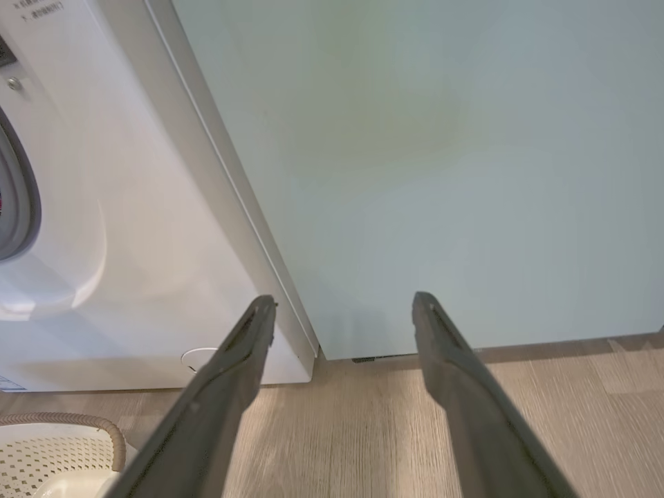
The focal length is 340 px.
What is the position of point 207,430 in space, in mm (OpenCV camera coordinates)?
(-24, 35, 65)

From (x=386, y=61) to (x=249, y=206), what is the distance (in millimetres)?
151

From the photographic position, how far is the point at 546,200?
26.2 centimetres

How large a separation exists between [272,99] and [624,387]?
550 mm

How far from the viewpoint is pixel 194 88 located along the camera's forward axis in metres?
0.221

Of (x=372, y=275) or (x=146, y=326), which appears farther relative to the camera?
(x=146, y=326)

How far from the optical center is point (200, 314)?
0.377 m

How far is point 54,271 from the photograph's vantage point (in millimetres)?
366

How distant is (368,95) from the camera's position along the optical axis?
213 mm

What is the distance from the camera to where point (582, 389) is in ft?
1.422

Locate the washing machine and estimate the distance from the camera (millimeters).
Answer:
[126,228], 291 millimeters

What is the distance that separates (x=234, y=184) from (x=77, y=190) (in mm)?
141

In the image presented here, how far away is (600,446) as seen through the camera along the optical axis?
0.380 meters

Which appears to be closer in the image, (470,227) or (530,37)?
(530,37)

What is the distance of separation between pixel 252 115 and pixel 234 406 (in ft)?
0.644

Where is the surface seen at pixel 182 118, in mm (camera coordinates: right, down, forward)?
(-103, -90, 232)

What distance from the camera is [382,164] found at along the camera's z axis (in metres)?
0.246

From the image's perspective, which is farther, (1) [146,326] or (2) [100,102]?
(1) [146,326]

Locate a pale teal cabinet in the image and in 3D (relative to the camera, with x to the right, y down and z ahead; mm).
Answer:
(452, 173), at (90, -56, 249)
